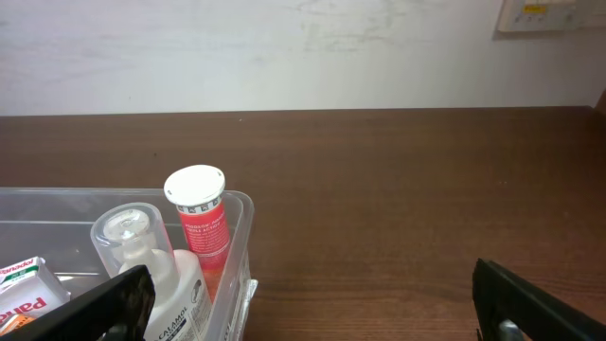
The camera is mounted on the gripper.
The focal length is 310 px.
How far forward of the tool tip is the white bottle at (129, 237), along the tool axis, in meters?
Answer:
0.069 m
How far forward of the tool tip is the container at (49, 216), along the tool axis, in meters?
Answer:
0.141 m
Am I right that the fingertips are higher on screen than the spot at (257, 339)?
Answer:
Yes
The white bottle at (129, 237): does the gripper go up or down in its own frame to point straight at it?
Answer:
Down
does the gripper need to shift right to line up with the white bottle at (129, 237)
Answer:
No
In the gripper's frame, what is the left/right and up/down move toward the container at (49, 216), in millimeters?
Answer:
Left: 210 mm, down: 70 mm
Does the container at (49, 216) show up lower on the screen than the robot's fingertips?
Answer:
No
